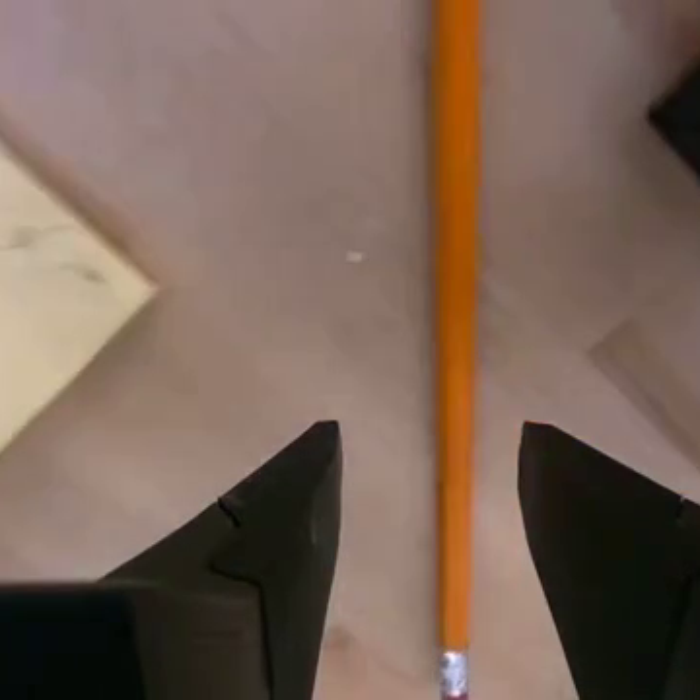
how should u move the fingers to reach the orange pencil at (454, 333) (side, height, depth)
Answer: Right 0.4 cm, then up 1.3 cm, then forward 2.4 cm
